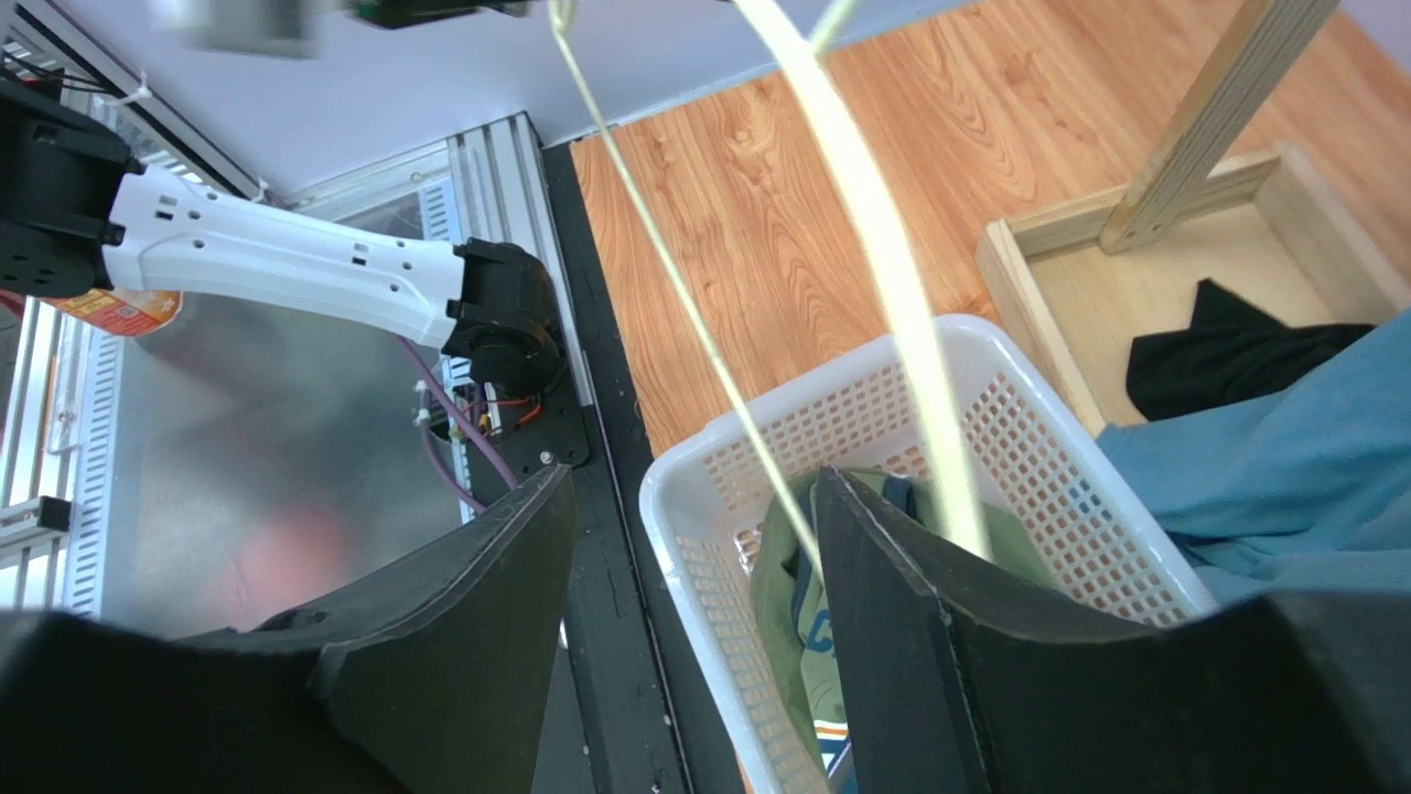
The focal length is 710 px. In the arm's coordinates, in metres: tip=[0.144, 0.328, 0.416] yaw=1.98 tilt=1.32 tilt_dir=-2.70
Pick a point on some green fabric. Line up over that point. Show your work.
Green fabric: pixel (806, 665)
Spot straight below the gripper: (779, 651)
Gap right in the image ≈ 0.018 m
Gap up in the image ≈ -0.010 m
Image right, in the arm's axes = (cos(yaw), sin(yaw)) = (cos(1.98), sin(1.98)) = (-0.398, 0.917)
Image up, in the arm's axes = (-sin(yaw), cos(yaw)) = (-0.917, -0.398)
Move = gap right × image right + gap up × image up = 0.018 × (-0.398, 0.917) + (-0.010) × (-0.917, -0.398) = (0.002, 0.020) m
Target = tip + move = (0.144, 0.328) + (0.002, 0.020) = (0.146, 0.348) m
Length of the move = √(0.002² + 0.020²) = 0.02010 m
Already lined up (within 0.02 m)? 0.02010 ≥ 0.02, so no
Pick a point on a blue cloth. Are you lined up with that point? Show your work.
Blue cloth: pixel (1271, 475)
Spot straight below the gripper: (779, 651)
Gap right in the image ≈ 0.286 m
Gap up in the image ≈ 0.077 m
Image right, in the arm's axes = (cos(yaw), sin(yaw)) = (cos(1.98), sin(1.98)) = (-0.398, 0.917)
Image up, in the arm's axes = (-sin(yaw), cos(yaw)) = (-0.917, -0.398)
Move = gap right × image right + gap up × image up = 0.286 × (-0.398, 0.917) + 0.077 × (-0.917, -0.398) = (-0.184, 0.232) m
Target = tip + move = (0.144, 0.328) + (-0.184, 0.232) = (-0.040, 0.560) m
Length of the move = √((-0.184)² + 0.232²) = 0.296 m
Lined up (within 0.02 m)? 0.296 ≥ 0.02, so no
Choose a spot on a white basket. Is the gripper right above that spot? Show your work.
White basket: pixel (835, 417)
Spot straight below the gripper: (779, 651)
Gap right in the image ≈ 0.048 m
Gap up in the image ≈ 0.147 m
Image right, in the arm's axes = (cos(yaw), sin(yaw)) = (cos(1.98), sin(1.98)) = (-0.398, 0.917)
Image up, in the arm's axes = (-sin(yaw), cos(yaw)) = (-0.917, -0.398)
Move = gap right × image right + gap up × image up = 0.048 × (-0.398, 0.917) + 0.147 × (-0.917, -0.398) = (-0.154, -0.014) m
Target = tip + move = (0.144, 0.328) + (-0.154, -0.014) = (-0.010, 0.314) m
Length of the move = √((-0.154)² + (-0.014)²) = 0.155 m
Lined up (within 0.02 m)? 0.155 ≥ 0.02, so no
